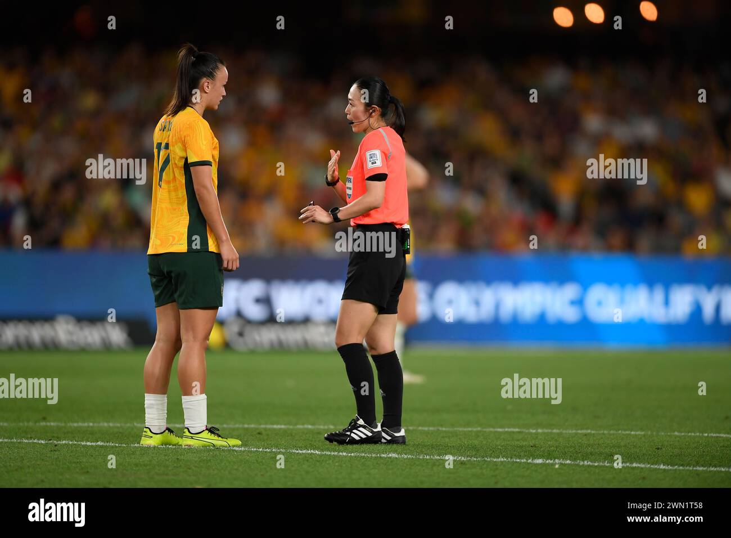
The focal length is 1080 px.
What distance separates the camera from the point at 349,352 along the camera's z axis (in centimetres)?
729

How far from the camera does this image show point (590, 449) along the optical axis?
7.16 meters

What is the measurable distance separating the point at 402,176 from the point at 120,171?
13710mm

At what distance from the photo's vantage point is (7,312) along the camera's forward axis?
17.2 meters

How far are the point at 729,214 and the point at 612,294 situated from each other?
524 centimetres

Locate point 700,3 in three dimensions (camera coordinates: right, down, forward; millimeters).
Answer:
(8182, -6467, 26281)

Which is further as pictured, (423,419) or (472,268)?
(472,268)

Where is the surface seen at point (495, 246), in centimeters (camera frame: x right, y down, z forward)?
(249, -43, 2073)

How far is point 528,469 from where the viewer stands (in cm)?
623

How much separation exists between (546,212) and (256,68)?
24.2 feet

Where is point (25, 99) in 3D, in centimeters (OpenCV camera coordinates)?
(-668, -332, 2119)

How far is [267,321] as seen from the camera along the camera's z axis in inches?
701

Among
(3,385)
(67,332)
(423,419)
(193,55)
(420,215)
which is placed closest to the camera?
(193,55)

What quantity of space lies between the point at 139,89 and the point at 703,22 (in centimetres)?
1420

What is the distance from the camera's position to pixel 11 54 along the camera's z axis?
22.9 metres

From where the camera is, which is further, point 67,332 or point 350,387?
point 67,332

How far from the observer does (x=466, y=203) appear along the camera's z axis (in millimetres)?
21875

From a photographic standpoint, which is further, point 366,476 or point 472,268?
point 472,268

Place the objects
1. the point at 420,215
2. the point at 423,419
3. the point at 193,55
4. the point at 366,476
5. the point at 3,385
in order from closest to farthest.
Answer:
the point at 366,476
the point at 193,55
the point at 423,419
the point at 3,385
the point at 420,215

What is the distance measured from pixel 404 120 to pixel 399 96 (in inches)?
693

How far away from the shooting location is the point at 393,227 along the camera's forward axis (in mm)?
7332

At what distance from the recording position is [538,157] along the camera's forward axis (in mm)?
23547

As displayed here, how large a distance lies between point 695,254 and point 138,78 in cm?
1205
